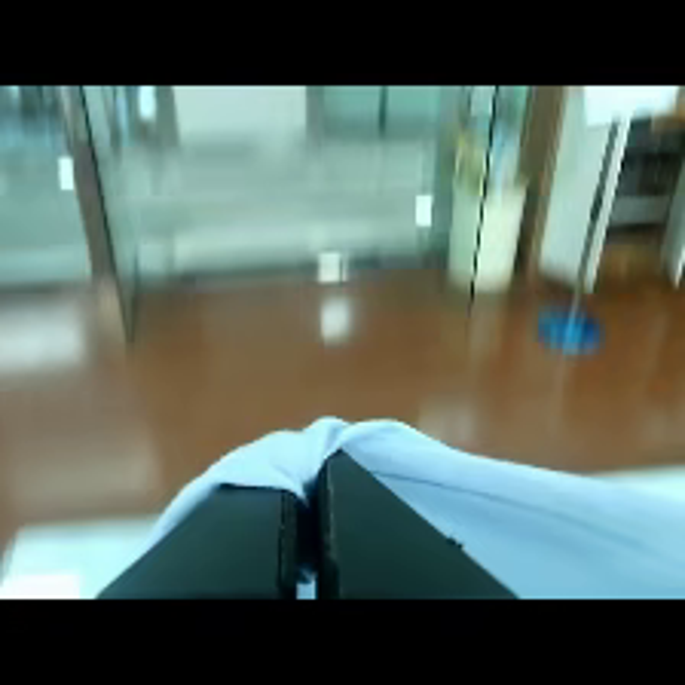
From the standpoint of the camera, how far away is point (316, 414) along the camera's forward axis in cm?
160.3
